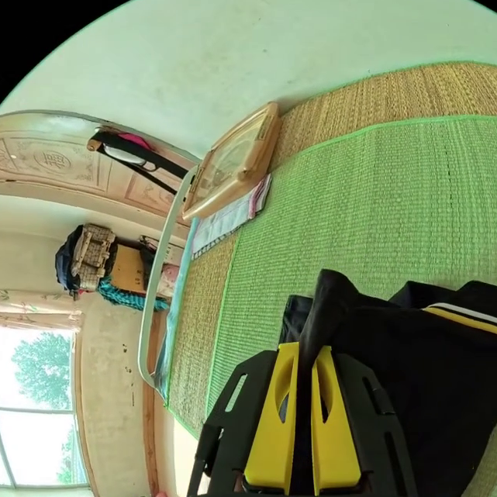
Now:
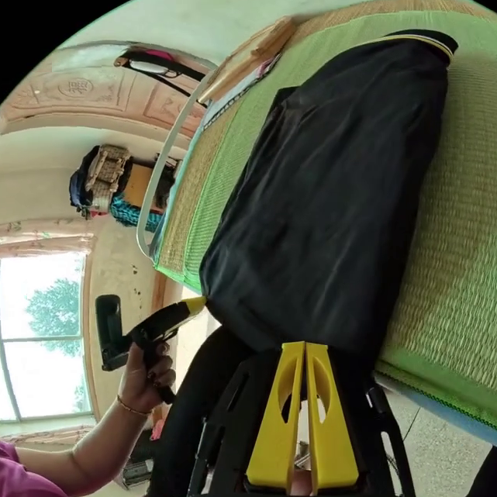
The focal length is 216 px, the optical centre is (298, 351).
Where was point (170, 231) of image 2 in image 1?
[177, 382]
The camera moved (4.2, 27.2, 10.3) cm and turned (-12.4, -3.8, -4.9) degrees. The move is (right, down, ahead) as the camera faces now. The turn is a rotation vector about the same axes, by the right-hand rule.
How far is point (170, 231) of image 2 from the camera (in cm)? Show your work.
In image 1: (177, 382)
Lens distortion: too large to triangulate
Estimated depth ≈ 49.3 cm
